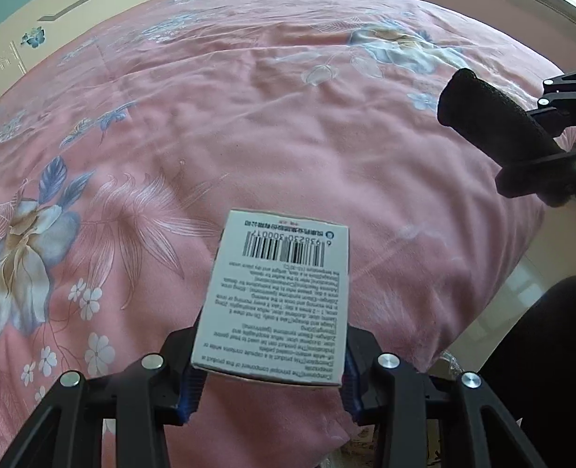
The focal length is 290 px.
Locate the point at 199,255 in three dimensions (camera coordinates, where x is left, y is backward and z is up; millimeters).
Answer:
(58, -182, -14)

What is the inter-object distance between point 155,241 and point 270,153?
117 mm

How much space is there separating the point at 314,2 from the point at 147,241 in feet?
2.445

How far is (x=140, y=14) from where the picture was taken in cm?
97.5

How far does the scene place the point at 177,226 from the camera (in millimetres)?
200

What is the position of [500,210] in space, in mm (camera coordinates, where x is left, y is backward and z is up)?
(-187, -201, 21)

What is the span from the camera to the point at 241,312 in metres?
0.079

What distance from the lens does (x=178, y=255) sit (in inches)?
7.24

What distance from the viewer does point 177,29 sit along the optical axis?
0.564m

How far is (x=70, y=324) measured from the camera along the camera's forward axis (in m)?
0.159

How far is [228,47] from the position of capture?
0.414 metres

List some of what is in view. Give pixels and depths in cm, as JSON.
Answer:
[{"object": "carton", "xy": [279, 299], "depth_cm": 8.2}]

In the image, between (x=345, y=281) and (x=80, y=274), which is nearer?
(x=345, y=281)

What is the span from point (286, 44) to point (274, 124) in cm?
24.7

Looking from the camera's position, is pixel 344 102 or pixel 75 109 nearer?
pixel 344 102

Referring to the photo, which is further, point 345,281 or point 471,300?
point 471,300

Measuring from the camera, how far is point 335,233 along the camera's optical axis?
97mm

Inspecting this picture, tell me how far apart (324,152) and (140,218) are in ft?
0.524
